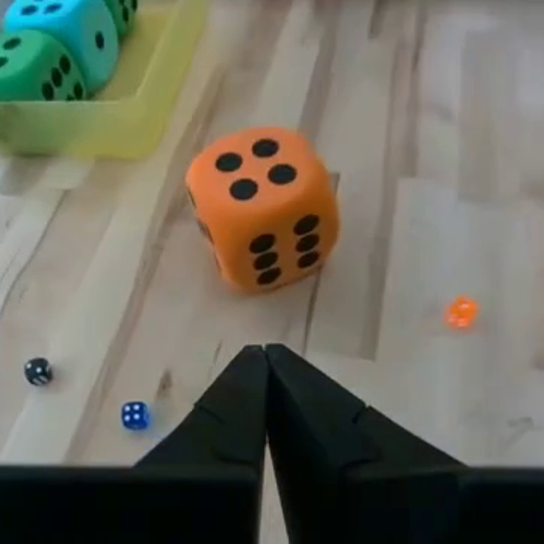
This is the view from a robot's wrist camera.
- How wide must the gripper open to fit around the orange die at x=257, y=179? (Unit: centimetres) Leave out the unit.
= 8.1
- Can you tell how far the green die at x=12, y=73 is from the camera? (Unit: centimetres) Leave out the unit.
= 39.9
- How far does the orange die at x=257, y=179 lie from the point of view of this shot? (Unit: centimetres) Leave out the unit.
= 29.3
